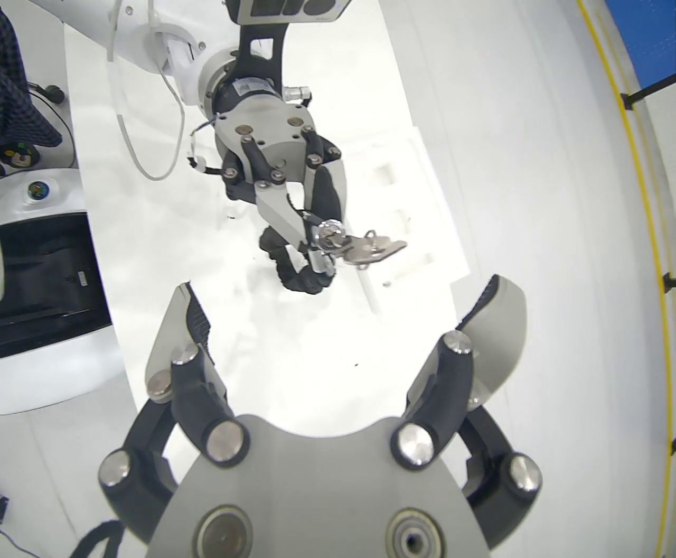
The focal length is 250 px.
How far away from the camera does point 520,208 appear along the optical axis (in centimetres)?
133.4

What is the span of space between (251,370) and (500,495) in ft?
1.392

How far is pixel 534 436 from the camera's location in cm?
130.4

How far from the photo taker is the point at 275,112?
0.646 ft

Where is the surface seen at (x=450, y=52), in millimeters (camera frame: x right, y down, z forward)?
(636, -1129, 1239)

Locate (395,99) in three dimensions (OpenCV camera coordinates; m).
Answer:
(0.132, -0.338, 0.492)

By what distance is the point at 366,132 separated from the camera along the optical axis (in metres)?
0.478

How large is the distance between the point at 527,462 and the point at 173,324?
12.2cm

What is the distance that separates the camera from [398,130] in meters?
0.487

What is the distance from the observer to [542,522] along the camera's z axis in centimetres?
130.0

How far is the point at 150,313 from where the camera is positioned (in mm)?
391

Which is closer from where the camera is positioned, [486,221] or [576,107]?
[486,221]

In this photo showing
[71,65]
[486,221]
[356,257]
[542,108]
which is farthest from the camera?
[542,108]

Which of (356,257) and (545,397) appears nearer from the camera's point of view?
(356,257)

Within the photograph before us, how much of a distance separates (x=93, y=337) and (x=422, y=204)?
81.2 cm

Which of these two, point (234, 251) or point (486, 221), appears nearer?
point (234, 251)

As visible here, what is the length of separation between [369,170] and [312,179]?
308 millimetres

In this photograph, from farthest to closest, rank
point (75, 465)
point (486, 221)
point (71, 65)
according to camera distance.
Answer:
point (486, 221) → point (75, 465) → point (71, 65)

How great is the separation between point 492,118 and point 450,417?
171.9 cm

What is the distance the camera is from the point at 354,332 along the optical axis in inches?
18.53

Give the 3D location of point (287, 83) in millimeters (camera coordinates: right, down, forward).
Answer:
(-78, -335, 448)

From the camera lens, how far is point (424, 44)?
47.24 inches

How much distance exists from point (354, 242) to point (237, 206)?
0.333 metres
